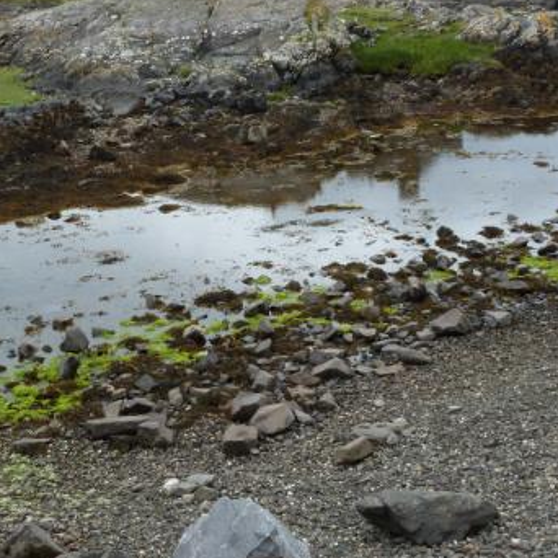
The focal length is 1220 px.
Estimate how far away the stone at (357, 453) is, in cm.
1227.3
